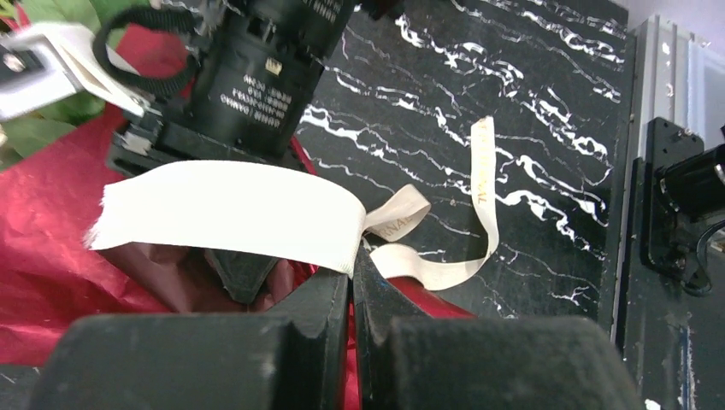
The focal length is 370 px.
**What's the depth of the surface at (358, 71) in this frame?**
36.9 centimetres

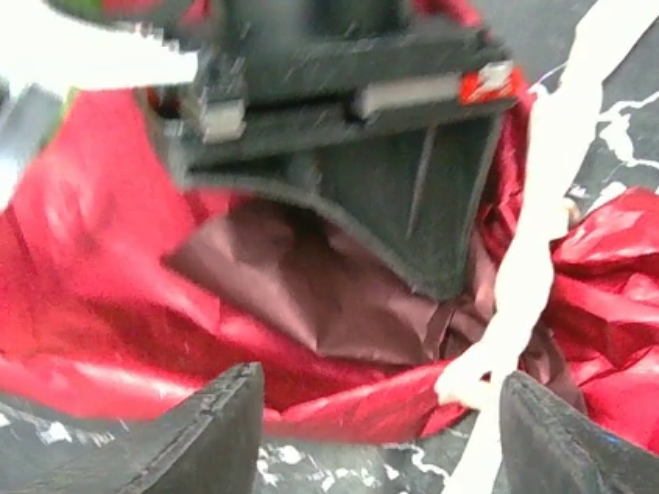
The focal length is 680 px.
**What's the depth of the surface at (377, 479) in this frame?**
26.0 centimetres

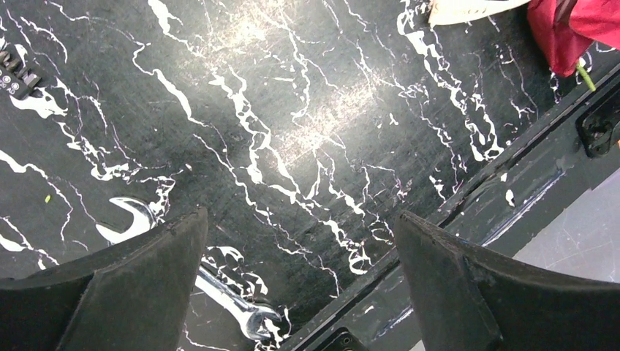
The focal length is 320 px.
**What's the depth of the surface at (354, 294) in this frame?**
39.2 centimetres

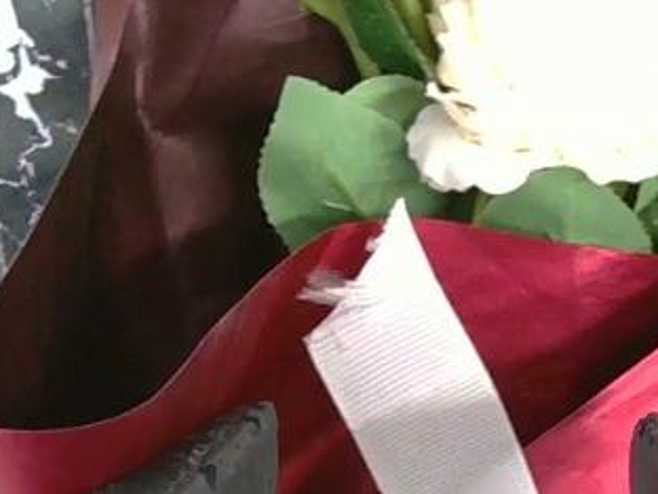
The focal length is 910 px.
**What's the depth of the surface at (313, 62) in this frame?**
20.5 centimetres

